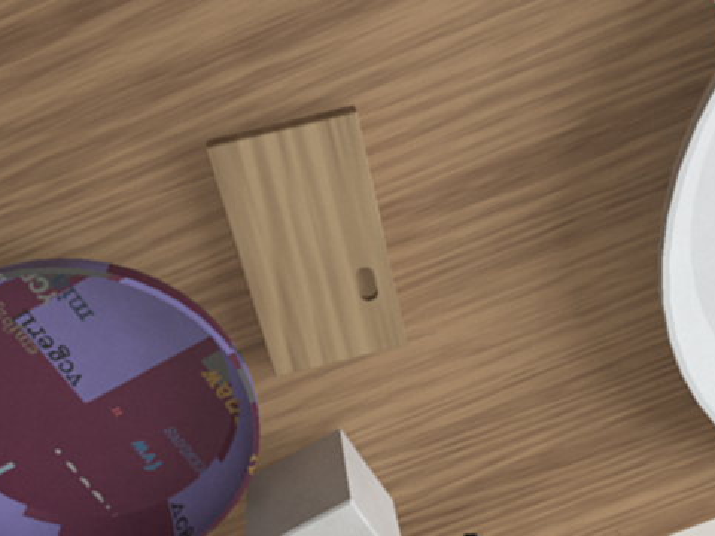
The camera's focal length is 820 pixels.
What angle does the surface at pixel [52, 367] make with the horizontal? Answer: approximately 0 degrees
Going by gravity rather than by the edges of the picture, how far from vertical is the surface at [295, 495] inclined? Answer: approximately 0 degrees
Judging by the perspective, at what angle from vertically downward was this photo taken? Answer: approximately 25 degrees
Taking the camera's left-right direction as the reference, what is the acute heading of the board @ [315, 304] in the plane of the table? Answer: approximately 78 degrees
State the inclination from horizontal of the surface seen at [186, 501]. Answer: approximately 55 degrees
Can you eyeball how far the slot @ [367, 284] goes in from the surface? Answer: approximately 0.4 centimetres
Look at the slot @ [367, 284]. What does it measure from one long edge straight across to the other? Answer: approximately 0.7 centimetres
